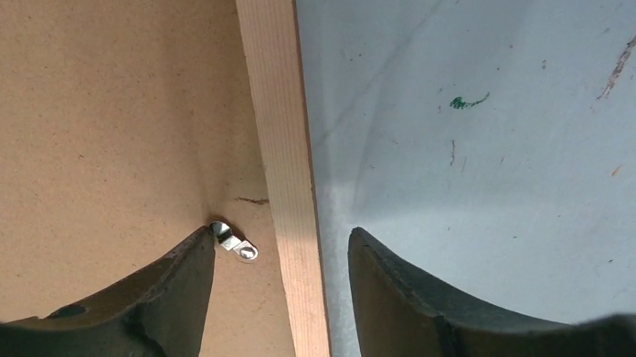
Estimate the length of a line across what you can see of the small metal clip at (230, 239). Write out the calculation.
True size ≈ 2.4 cm
Opposite edges: (210, 224), (254, 259)
Apparent size = √((254 − 210)² + (259 − 224)²) = 56 px
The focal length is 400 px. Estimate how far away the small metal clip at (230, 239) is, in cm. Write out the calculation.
Depth = focal length × true size / apparent size = 400 × 2.4 / 56 = 17.1 cm
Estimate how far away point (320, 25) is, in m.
0.121
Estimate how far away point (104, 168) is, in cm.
14.7
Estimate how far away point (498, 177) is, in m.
0.144
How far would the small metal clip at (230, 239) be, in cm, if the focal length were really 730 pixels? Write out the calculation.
Depth = focal length × true size / apparent size = 730 × 2.4 / 56 = 31.3 cm
